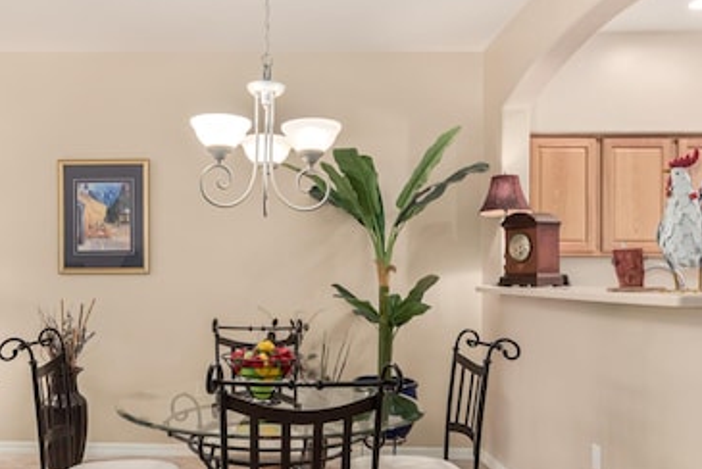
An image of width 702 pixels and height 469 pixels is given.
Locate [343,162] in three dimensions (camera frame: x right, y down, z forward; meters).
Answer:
(-0.06, -0.41, 4.01)

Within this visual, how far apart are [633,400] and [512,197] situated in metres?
1.54

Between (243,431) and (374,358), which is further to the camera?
(374,358)

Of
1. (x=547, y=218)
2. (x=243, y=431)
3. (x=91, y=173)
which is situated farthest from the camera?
(x=91, y=173)

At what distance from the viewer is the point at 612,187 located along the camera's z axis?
4.64 m

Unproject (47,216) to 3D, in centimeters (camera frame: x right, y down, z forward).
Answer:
(-200, -13, 431)

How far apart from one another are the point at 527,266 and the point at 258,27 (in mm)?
2063

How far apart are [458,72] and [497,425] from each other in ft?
7.42

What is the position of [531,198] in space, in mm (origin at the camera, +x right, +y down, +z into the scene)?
(1125, -216, 4572)

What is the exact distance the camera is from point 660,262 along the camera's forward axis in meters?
4.79

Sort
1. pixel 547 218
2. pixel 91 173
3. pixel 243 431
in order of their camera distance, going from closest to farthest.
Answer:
pixel 243 431 < pixel 547 218 < pixel 91 173

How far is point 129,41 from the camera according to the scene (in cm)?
424

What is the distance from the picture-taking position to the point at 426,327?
455cm

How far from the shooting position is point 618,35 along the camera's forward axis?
15.5 ft

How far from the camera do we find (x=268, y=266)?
4.44 meters

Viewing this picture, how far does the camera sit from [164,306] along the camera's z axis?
4352 mm

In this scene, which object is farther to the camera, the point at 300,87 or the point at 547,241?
the point at 300,87

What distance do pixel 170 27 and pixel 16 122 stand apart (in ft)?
4.12

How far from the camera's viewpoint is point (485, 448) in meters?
4.44

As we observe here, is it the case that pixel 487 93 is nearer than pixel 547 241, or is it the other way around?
pixel 547 241

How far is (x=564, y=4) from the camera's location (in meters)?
3.44

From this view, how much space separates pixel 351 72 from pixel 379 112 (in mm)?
325

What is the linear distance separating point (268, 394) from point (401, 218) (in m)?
1.99
